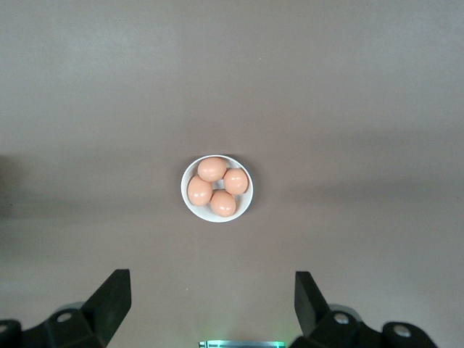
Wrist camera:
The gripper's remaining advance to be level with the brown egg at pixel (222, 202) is 30.2 centimetres.
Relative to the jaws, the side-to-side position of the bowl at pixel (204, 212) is 3.7 centimetres left.
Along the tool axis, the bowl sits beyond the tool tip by 31.8 centimetres.
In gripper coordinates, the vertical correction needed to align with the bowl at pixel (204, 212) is 4.1 centimetres down.
